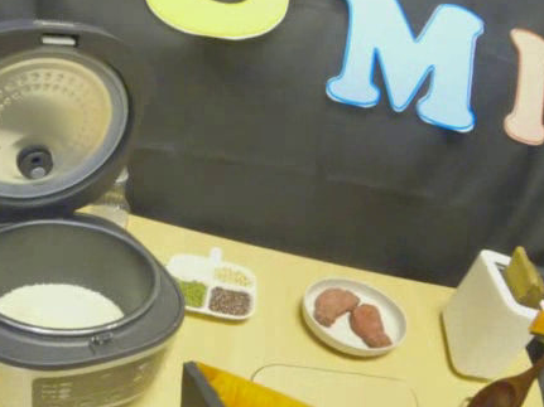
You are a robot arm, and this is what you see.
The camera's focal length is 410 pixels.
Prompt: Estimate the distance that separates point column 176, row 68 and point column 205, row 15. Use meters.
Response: Around 0.143 meters, point to point.

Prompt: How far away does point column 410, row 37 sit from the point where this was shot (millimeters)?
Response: 799 millimeters or so.

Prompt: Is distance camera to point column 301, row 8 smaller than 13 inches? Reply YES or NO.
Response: NO

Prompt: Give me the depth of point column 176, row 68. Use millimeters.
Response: The camera is 778 millimeters from point column 176, row 68.

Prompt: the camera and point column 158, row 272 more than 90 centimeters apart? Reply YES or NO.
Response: NO

